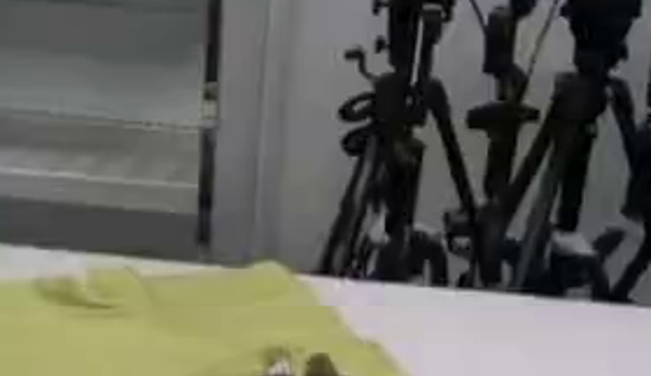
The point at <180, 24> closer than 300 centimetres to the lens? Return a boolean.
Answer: true
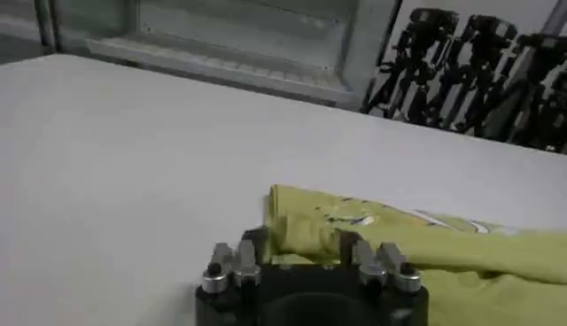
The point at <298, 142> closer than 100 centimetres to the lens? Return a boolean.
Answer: true
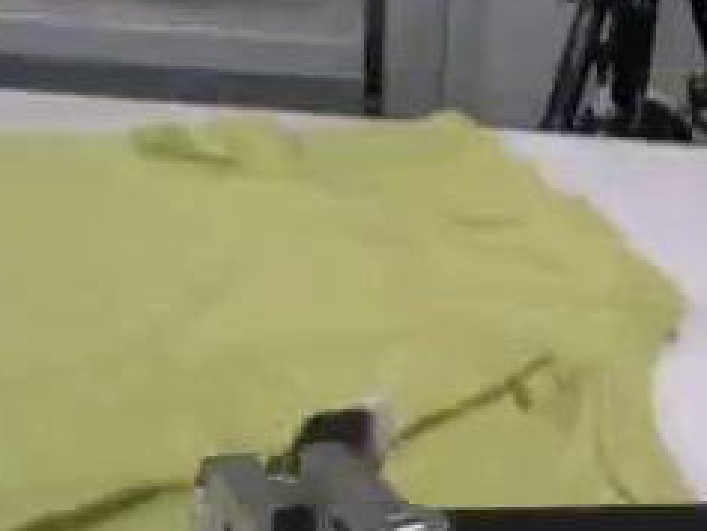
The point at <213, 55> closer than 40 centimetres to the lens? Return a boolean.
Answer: false
